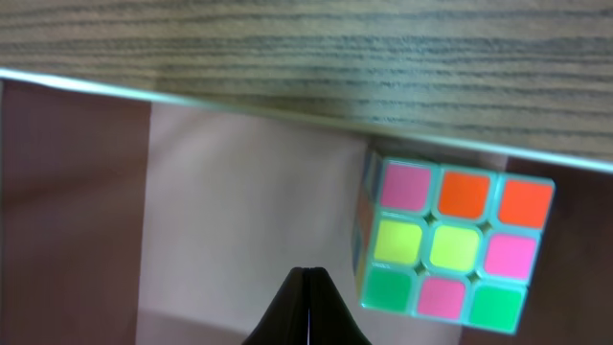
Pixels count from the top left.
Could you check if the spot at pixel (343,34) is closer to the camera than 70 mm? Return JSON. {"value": false}
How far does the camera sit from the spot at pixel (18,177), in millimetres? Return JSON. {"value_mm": 95}
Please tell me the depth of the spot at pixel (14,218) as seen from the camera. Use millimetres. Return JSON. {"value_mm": 96}
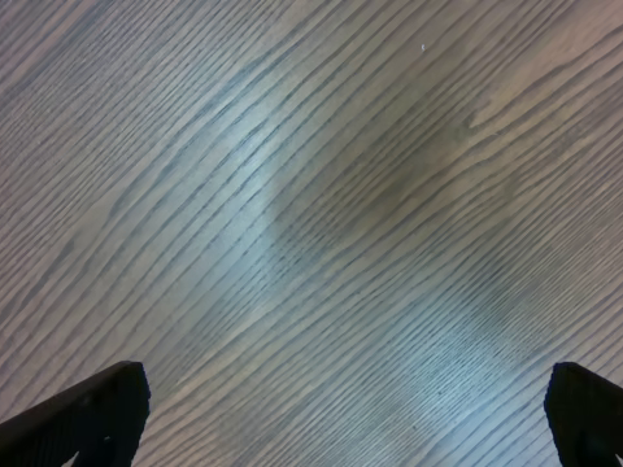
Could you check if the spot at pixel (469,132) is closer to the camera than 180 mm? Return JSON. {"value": false}
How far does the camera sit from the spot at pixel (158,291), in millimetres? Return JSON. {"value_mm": 292}
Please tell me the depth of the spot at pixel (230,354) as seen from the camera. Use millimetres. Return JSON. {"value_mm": 301}
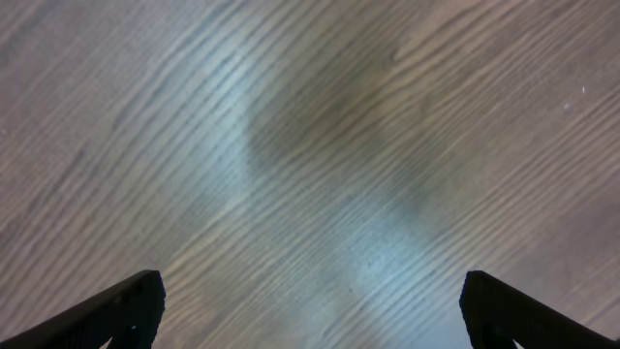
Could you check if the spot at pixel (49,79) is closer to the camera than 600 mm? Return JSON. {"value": true}
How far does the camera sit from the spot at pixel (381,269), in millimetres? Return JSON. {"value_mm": 313}
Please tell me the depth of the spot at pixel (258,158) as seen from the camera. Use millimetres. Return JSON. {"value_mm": 274}
